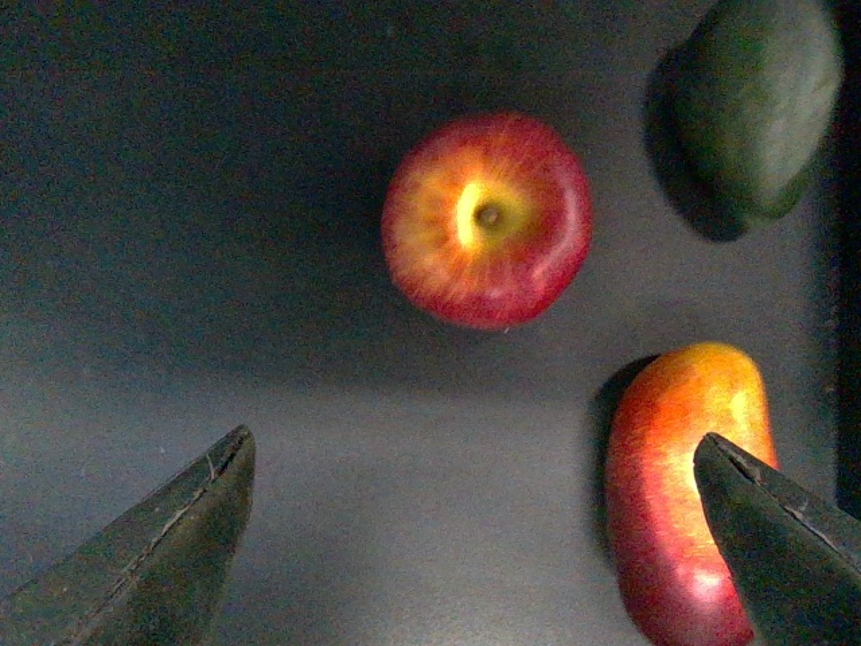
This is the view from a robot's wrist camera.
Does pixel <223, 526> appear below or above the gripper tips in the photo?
Pixel <223, 526> appears below the gripper tips in the photo.
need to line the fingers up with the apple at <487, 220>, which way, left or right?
Hmm, right.
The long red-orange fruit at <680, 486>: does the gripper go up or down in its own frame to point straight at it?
Move down.
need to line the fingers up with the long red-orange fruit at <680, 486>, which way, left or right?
Hmm, right.
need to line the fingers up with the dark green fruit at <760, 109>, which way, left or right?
Hmm, right.
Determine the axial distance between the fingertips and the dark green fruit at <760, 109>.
Roughly 14.6 centimeters.
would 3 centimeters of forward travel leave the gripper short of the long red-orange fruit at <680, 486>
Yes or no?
Yes
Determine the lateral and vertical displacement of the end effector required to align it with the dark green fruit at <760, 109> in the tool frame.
Shift 12.0 centimeters to the right and 4.0 centimeters up.
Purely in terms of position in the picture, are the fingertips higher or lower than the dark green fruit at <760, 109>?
The fingertips are lower in the picture.
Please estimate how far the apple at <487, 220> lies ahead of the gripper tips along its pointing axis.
About 10.1 centimeters, forward only.
